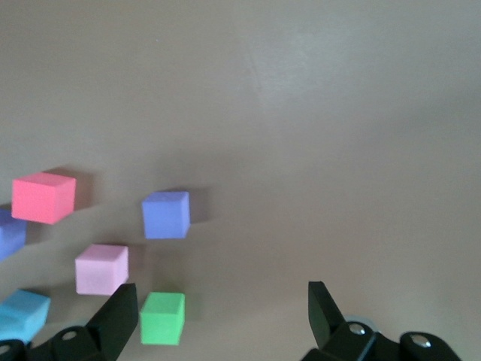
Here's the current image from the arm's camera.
Would the pink block at (42, 195) come within reach after the fingertips travel 0.8 metres straight toward it? Answer yes or no.
Yes

Considering only up and down in the image, which one takes the gripper toward the small matte green foam cube at (162, 313)?
down

If the gripper heads right from where it is now, is it moving away from the small matte green foam cube at (162, 313)? Answer yes or no.
Yes

Moving 0.1 metres along the pointing direction, do the gripper's fingertips overshoot the small matte green foam cube at (162, 313)? Answer yes or no.
No

